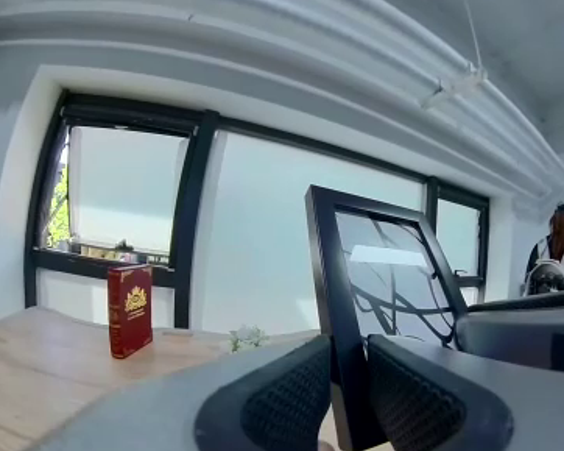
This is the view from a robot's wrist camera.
quick check: the spot at <207, 88> or the spot at <387, 275> closer to cam?

spot at <387, 275>

closest to cam between the spot at <251, 124> and the spot at <245, 72>?

spot at <245, 72>

Tell me if the spot at <382, 389> is farther away than the spot at <385, 92>. Answer yes or no.

No.

Please tell me the depth of the spot at <505, 267> as seen from the camera. (in centimetres) Digits only.

157.2

Determine the distance from the spot at <387, 275> to the spot at <207, 88>. (in centimetres) Digits only.

116.8

